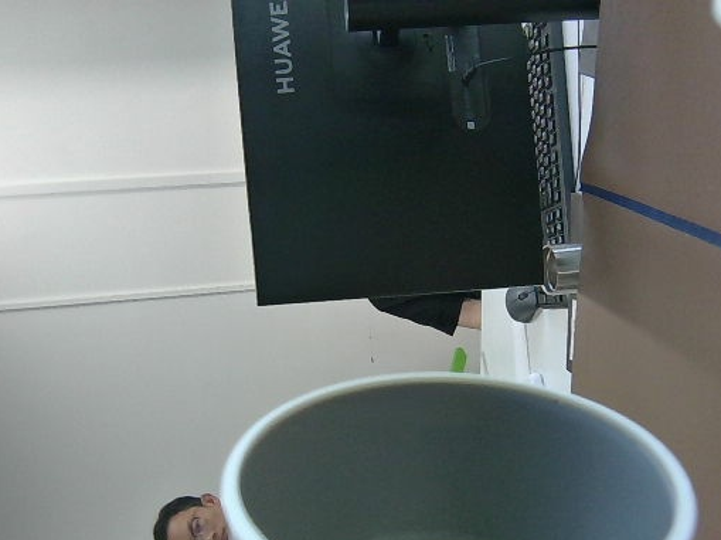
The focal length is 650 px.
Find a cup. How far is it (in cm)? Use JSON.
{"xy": [434, 525], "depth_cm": 15.7}
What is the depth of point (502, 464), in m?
0.153
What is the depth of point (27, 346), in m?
2.590
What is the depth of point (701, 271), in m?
0.499
